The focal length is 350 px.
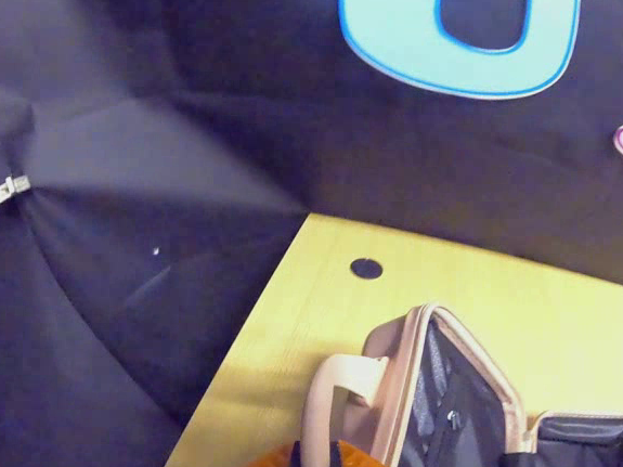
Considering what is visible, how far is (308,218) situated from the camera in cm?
65.5

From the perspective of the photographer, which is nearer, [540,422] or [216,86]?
[540,422]

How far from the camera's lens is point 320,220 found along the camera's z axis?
0.65 meters

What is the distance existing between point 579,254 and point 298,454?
608mm

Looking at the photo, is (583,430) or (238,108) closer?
(583,430)

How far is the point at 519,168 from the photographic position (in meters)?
0.44

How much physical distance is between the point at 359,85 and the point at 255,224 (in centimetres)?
34.1

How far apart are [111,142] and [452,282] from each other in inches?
24.11

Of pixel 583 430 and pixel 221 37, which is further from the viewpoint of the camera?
pixel 221 37

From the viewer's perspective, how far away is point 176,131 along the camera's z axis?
51.0 cm

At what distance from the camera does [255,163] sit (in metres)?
0.58

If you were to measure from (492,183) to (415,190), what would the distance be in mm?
124

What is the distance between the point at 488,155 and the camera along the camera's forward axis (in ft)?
1.47

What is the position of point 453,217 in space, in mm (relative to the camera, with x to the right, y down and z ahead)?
(234, -37, 542)

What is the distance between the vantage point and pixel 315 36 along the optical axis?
1.265 ft

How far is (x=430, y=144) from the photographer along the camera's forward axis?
469mm

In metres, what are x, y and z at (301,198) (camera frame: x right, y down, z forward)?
(-0.018, -0.072, 0.626)
